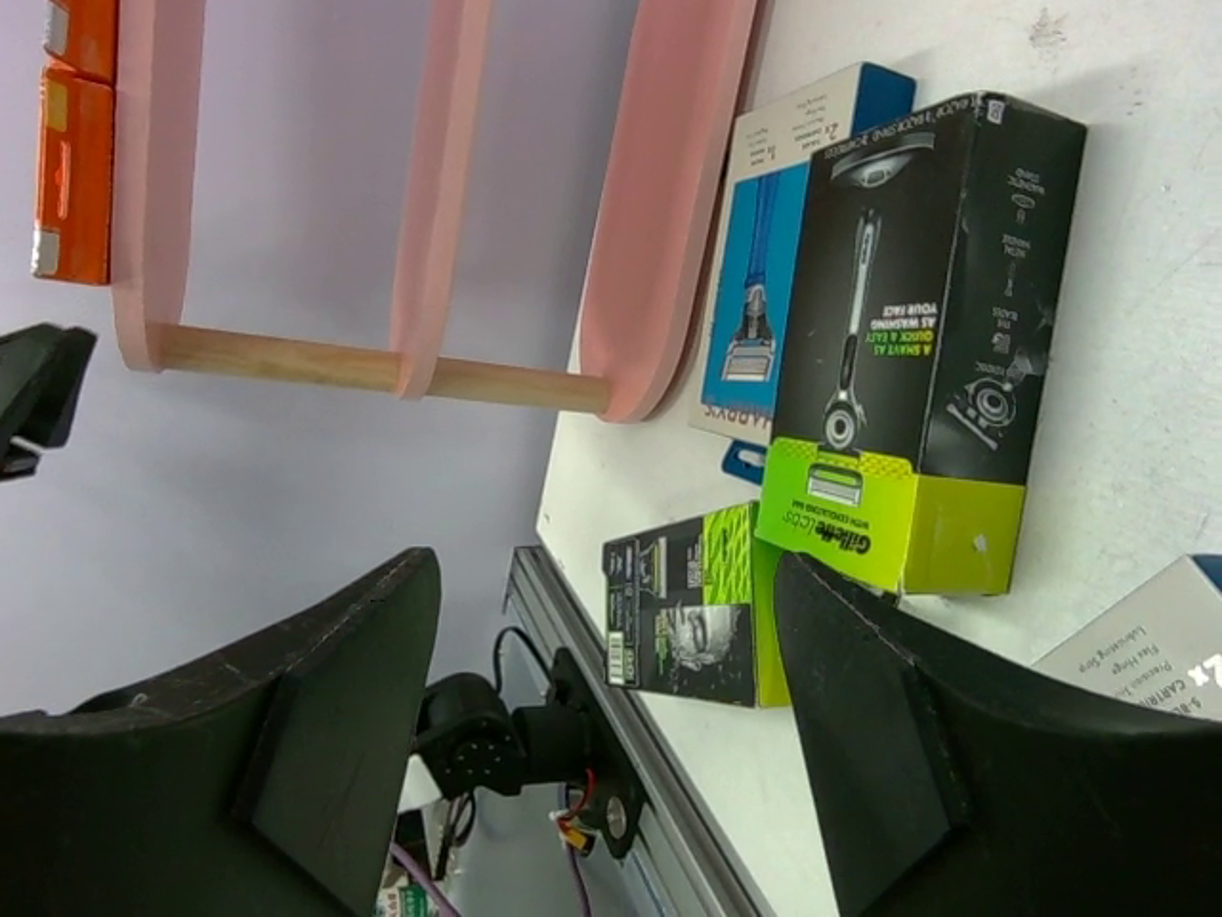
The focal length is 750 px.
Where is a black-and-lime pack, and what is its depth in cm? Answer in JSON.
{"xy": [936, 230], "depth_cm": 27.3}
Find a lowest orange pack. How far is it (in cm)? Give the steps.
Location: (79, 106)
Edges: (70, 279), (79, 76)
Apparent size = sqrt((79 - 70)**2 + (279 - 76)**2) = 203 px
Physical size ~ 9.8 cm
Depth = focal length * physical size / apparent size = 750 * 9.8 / 203 = 36.2 cm
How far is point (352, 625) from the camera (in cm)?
10.1
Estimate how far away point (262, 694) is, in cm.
7.7
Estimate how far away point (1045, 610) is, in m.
0.277
